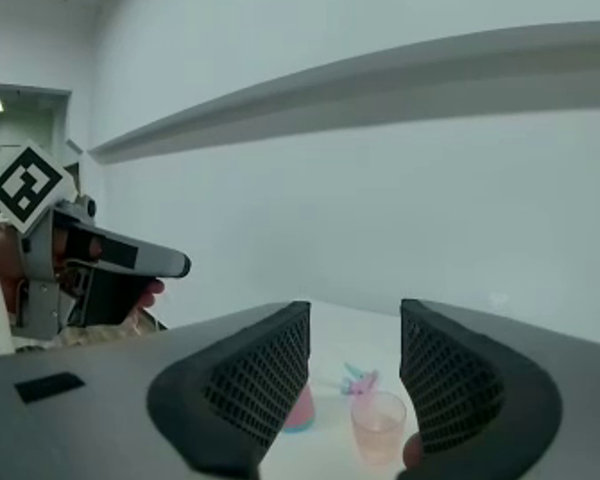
I need to know which of the surface at 360,317 and the surface at 185,25 is farther from the camera.
surface at 185,25
is the camera less than 150 inches away from the surface at 147,206
Write 1 for yes and 0 for no.
1
Tell me which of the surface at 591,224 and the surface at 208,197 is more distant from the lens.
surface at 208,197
Estimate how far from the lens the surface at 480,24 is. Give it in inches. Number only.
14.8
Quick one: depth of the surface at 230,108 (inches)? Number only.
44.7
